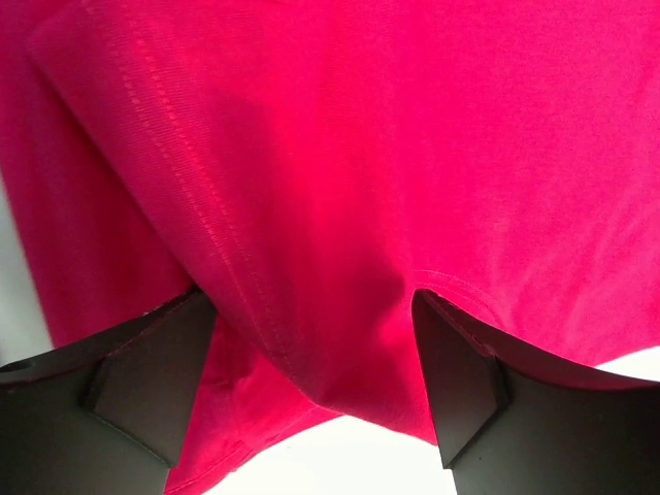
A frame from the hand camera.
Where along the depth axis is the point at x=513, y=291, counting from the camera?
~0.175m
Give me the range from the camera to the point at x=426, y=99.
~0.129m
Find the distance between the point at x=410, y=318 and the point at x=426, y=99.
~0.080m
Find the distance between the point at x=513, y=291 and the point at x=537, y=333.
~0.035m
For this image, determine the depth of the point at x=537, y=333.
~0.192m
